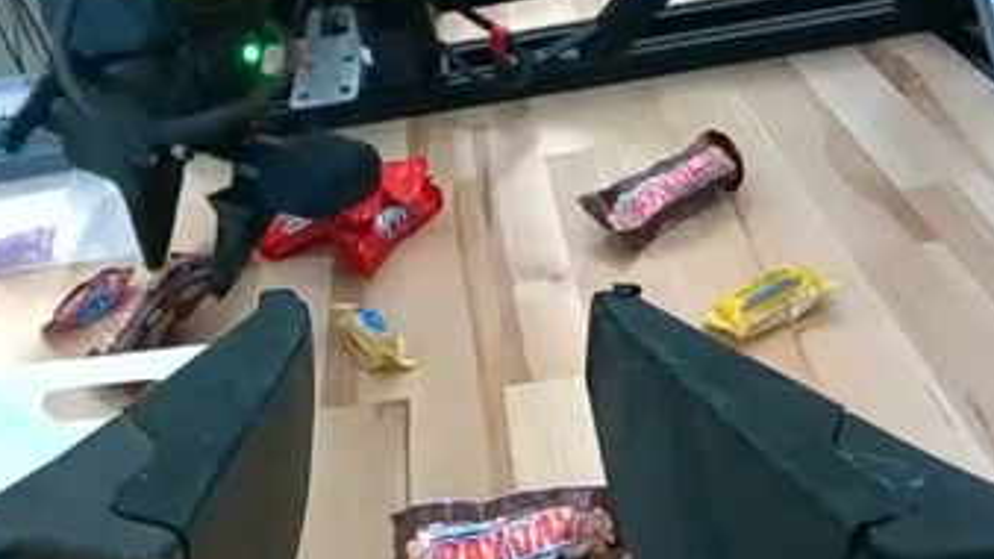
Is the gripper's fingertip position past the dark brown candy bar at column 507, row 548 after moving 20 centimetres forward?
A: No
B: Yes
Answer:
B
To narrow the gap to the dark brown candy bar, which vertical direction should the gripper move in the picture?
A: down
B: up
Answer:
A
in the photo, does the dark brown candy bar have to go down or up to get to the yellow candy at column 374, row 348?
A: up
B: down
Answer:
A
